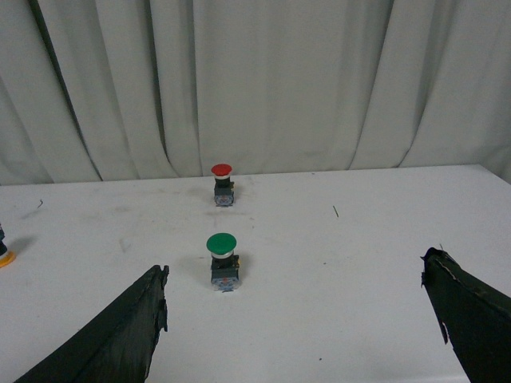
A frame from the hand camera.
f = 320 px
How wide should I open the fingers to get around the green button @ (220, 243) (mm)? Measured across, the green button @ (220, 243) comes to 37 millimetres.
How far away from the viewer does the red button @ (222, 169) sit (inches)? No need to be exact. In this image, the depth of the red button @ (222, 169) is roughly 23 inches.
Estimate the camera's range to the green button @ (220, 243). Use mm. The green button @ (220, 243) lies at roughly 413 millimetres from the camera.
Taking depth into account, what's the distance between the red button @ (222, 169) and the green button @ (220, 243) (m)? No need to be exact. The green button @ (220, 243) lies at a distance from the red button @ (222, 169) of about 0.21 metres.
